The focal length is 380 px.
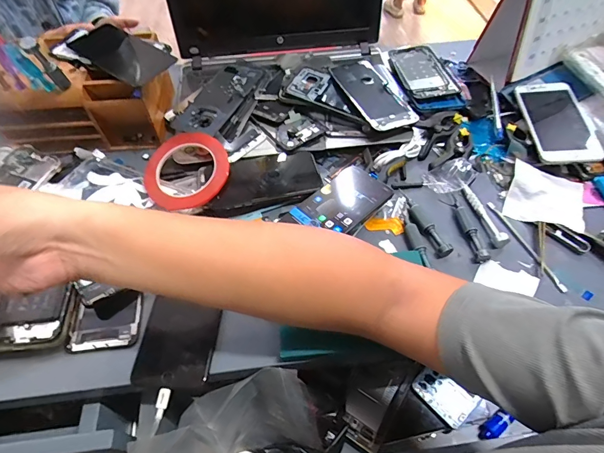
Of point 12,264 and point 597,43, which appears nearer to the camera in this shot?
point 12,264

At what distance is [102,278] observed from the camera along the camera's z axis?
0.941 ft

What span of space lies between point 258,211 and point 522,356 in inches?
12.84

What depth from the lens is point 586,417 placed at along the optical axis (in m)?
0.228

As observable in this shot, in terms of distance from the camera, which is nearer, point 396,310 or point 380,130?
point 396,310

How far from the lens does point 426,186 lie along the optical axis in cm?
50.0

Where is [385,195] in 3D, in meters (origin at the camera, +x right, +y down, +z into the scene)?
(0.103, -0.038, 0.464)

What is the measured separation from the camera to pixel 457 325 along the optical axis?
0.904 feet

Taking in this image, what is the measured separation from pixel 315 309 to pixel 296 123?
31.9cm

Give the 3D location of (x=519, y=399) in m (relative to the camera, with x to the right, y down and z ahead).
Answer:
(0.147, 0.116, 0.254)

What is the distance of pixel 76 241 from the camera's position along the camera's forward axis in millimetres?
271

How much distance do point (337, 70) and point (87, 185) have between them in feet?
1.302

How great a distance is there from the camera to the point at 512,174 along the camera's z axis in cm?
50.4

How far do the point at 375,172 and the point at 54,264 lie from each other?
36.5 cm

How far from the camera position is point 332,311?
316 mm

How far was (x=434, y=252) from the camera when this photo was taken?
0.445 metres

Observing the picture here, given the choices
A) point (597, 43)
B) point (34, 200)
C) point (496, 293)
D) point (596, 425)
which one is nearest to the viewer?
point (596, 425)

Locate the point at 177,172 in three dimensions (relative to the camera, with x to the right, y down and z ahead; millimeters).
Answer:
(-173, -75, 524)

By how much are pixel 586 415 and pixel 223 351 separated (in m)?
0.304

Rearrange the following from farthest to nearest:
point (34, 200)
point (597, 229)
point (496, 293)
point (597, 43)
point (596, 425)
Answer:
1. point (597, 43)
2. point (597, 229)
3. point (496, 293)
4. point (34, 200)
5. point (596, 425)

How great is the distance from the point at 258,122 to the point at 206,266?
31.3 centimetres

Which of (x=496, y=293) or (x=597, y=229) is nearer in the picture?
(x=496, y=293)

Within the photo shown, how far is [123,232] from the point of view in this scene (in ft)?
0.923
